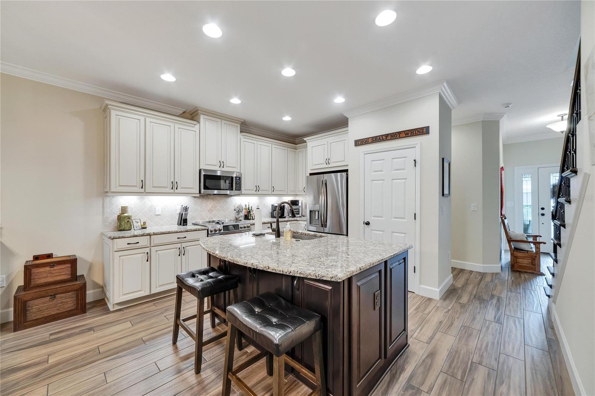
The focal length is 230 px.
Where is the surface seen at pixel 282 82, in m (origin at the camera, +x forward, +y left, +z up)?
(3.01, 0.19, 1.48)

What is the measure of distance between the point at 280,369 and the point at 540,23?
3294 mm

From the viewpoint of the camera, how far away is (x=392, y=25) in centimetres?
200

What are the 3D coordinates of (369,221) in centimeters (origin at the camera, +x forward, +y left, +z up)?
(368, -113, -36)

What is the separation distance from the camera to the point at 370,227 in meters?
3.69

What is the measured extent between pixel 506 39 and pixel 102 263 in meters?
5.29

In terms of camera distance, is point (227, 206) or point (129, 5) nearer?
point (129, 5)

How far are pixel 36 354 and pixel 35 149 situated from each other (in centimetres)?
227

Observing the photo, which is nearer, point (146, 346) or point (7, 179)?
point (146, 346)

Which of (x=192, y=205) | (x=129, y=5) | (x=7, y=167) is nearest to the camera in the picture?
(x=129, y=5)

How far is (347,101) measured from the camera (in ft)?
11.7

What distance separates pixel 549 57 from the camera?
8.09 ft

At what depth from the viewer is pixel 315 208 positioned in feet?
14.4

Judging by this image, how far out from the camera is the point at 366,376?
62.4 inches

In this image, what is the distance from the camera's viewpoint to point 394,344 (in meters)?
1.90

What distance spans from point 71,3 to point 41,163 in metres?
2.03

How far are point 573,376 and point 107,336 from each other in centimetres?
383

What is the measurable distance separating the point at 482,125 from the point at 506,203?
10.6ft

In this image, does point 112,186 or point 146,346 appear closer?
point 146,346

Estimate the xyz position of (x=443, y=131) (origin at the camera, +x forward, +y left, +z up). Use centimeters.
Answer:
(323, -200, 91)

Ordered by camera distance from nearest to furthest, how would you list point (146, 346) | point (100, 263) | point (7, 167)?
point (146, 346)
point (7, 167)
point (100, 263)

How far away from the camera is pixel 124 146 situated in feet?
10.3

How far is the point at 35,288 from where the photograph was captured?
2.53 metres
